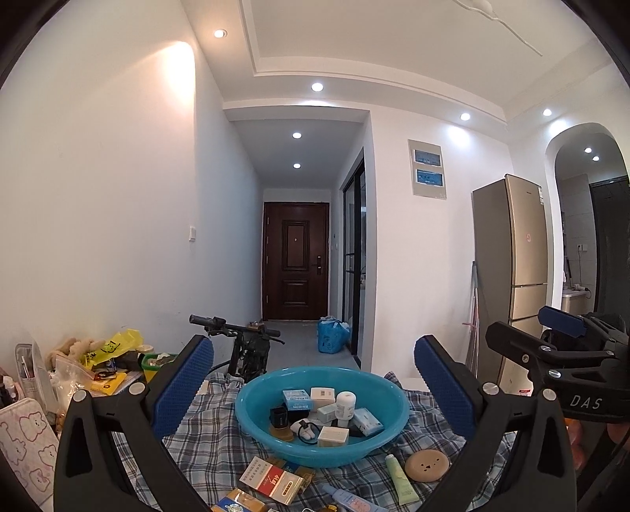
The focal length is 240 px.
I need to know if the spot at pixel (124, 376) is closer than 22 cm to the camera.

no

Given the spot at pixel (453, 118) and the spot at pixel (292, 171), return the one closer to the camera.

the spot at pixel (453, 118)

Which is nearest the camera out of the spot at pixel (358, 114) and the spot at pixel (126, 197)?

the spot at pixel (126, 197)

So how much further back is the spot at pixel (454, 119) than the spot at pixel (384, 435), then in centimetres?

roughly 139 cm

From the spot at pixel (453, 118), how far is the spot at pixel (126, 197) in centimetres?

roughly 251 cm

